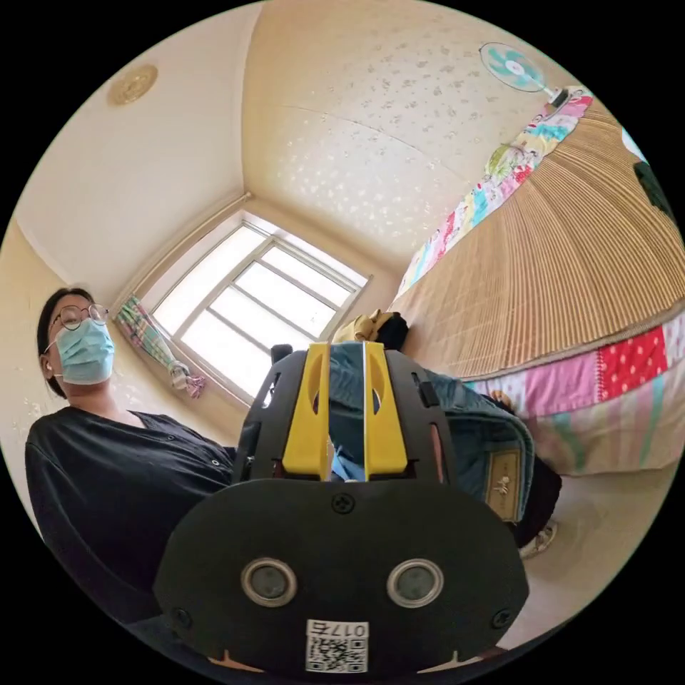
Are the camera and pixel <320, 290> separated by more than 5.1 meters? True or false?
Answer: False.
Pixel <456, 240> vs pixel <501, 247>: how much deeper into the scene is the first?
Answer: Pixel <456, 240> is farther from the camera than pixel <501, 247> by 0.40 meters.
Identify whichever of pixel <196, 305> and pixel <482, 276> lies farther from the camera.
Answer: Seen from the camera, of pixel <196, 305> and pixel <482, 276> the further one is pixel <196, 305>.
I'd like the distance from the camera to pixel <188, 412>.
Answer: Measured from the camera, pixel <188, 412> is 1.25 meters away.
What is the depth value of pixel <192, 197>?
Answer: The scene depth at pixel <192, 197> is 1.46 meters.
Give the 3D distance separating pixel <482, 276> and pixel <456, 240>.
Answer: Between pixel <482, 276> and pixel <456, 240>, the distance is 0.54 meters.
